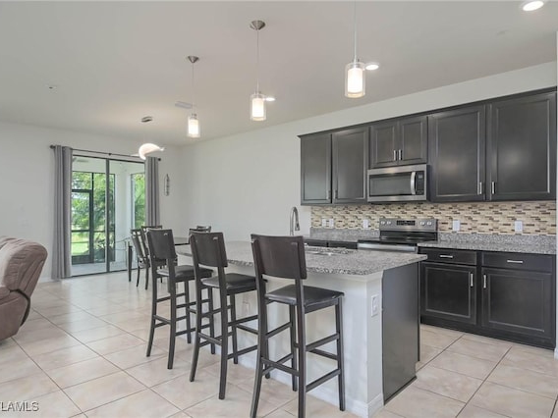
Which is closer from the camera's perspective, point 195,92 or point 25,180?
point 195,92

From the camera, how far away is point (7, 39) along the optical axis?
3.16 metres

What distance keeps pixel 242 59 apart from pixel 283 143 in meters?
2.69

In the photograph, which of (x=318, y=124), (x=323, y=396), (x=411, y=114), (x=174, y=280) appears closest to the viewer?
(x=323, y=396)

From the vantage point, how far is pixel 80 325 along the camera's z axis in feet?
13.3

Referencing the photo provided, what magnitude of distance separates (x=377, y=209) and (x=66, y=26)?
3.93 m

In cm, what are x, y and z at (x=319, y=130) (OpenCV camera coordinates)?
(64, -123, 565)

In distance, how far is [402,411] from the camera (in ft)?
7.37

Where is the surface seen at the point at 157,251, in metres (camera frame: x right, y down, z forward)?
(-1.02, 0.36, 3.09)

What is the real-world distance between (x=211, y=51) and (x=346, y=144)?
2.26m

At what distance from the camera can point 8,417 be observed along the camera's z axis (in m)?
2.25

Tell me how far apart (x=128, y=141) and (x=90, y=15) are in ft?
16.8

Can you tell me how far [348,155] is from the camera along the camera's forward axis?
4891mm

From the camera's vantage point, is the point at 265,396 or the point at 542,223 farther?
the point at 542,223

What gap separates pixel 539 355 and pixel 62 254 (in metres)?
7.03

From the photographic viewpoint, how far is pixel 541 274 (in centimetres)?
320

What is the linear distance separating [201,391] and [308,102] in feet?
12.3

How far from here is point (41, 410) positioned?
91.7 inches

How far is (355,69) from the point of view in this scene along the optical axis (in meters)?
2.12

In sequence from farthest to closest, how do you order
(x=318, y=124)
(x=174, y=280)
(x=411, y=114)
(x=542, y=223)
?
(x=318, y=124), (x=411, y=114), (x=542, y=223), (x=174, y=280)

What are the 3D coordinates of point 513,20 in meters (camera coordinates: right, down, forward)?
(1.83, -1.47, 2.80)

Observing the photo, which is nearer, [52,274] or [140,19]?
[140,19]

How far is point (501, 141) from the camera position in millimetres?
3624
